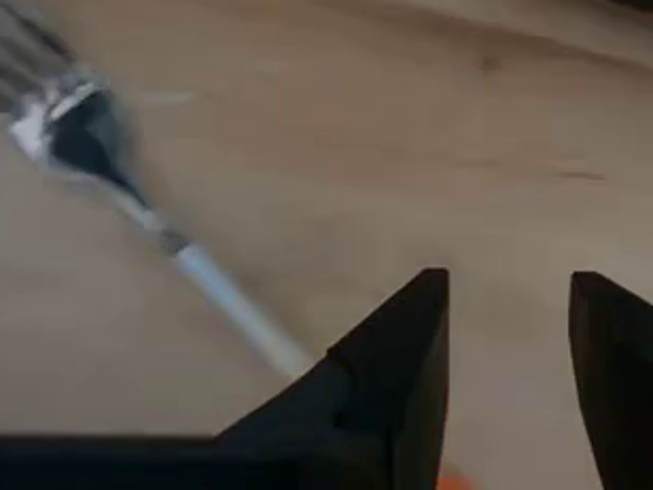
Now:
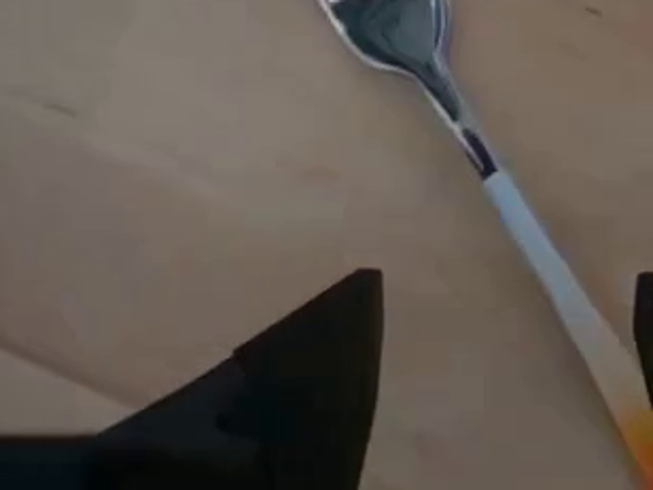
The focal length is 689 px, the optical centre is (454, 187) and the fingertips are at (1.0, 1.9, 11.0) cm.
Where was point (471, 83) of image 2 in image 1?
[156, 178]
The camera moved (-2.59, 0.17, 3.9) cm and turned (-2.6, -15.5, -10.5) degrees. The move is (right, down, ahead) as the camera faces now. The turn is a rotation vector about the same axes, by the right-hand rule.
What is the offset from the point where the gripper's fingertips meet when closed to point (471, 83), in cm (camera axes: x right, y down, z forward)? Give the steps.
Match in image 1: (156, 178)
Lens distortion: small
With the camera's turn undone = (156, 178) rotated by (2.6, 15.5, 10.5) degrees = (366, 114)
Parallax in x = 366 - 471 = -105 px
Pixels from centre = 366 - 454 = -88 px
Depth = (focal length * move right - pixels from centre * move ahead) / parallax = (689 * (-2.59) - (-88) * 3.9) / (-105) = (-1784.51 - (-343.2)) / (-105) = -1441.31 / (-105) = 13.7 cm
Right of the camera = (x - centre x) * depth / focal length = (471 - 454) * 13.7 / 689 = 0.3 cm
Down from the camera = (y - centre y) * depth / focal length = (83 - 187) * 13.7 / 689 = -2.1 cm
From the fingertips = (right, down, depth) - fingertips = (0.3, -2.1, 13.7) - (1.0, 1.9, 11.0) = (-0.7, -4.0, 2.7) cm
Between the fingers? no
